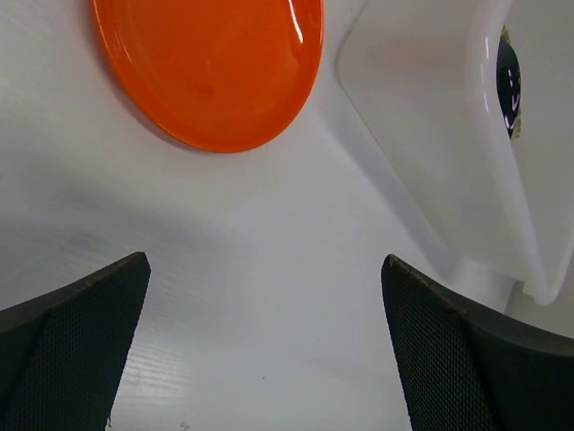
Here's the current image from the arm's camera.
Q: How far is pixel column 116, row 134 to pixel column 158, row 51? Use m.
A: 0.047m
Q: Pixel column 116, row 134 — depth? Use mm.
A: 203mm
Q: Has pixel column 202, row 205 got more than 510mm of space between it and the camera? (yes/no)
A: no
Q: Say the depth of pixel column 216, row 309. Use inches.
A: 10.8in
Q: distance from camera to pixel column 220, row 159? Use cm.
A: 25.3cm
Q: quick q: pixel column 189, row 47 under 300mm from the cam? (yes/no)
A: yes
